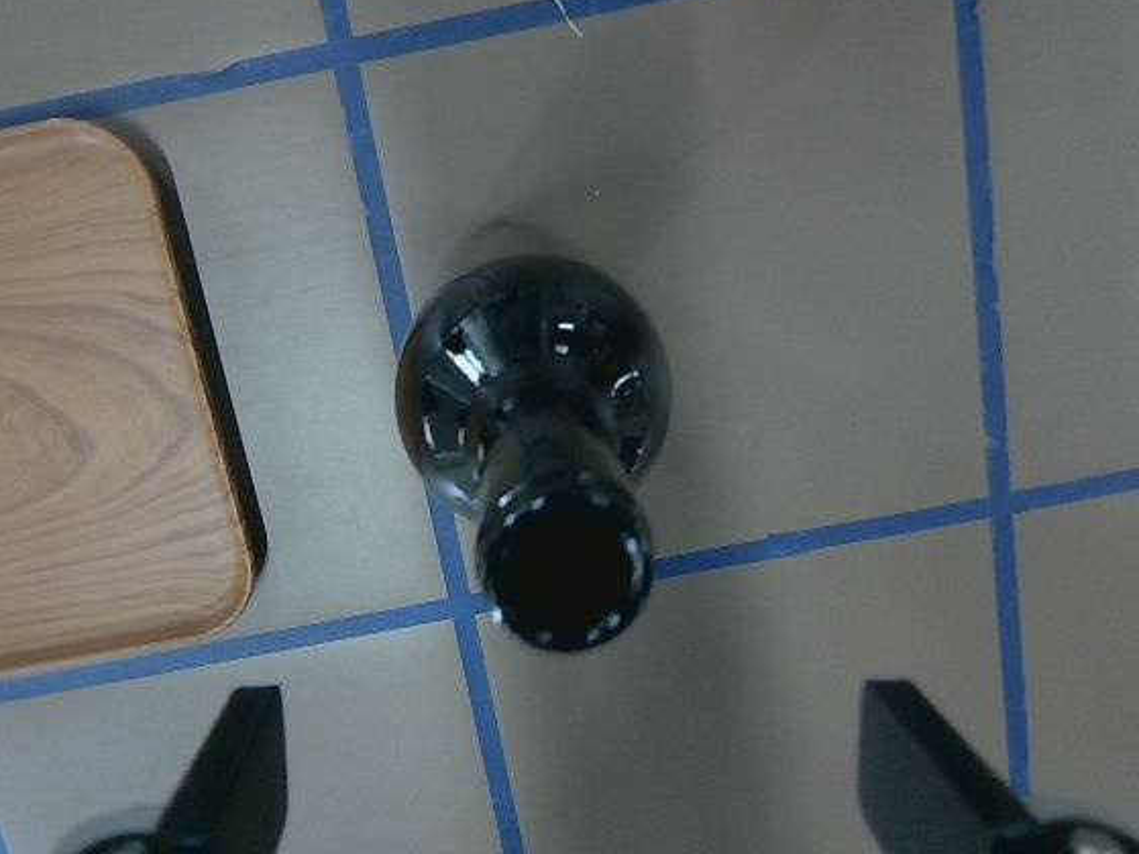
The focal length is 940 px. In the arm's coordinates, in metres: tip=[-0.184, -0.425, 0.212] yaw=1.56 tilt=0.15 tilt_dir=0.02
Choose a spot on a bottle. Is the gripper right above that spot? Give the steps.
Bottle: at (561, 455)
Where the gripper would land: (550, 594)
Gap right in the image ≈ 0.003 m
Gap up in the image ≈ 0.025 m
Image right, in the arm's axes = (cos(yaw), sin(yaw)) = (cos(1.56), sin(1.56)) = (0.011, 1.000)
Image up, in the arm's axes = (-sin(yaw), cos(yaw)) = (-1.000, 0.011)
Move = gap right × image right + gap up × image up = 0.003 × (0.011, 1.000) + 0.025 × (-1.000, 0.011) = (-0.025, 0.003) m
New position = tip + move = (-0.184, -0.425) + (-0.025, 0.003) = (-0.209, -0.422) m
Distance to move = √((-0.025)² + 0.003²) = 0.025 m
Lined up (within 0.02 m)? 0.025 ≥ 0.02, so no
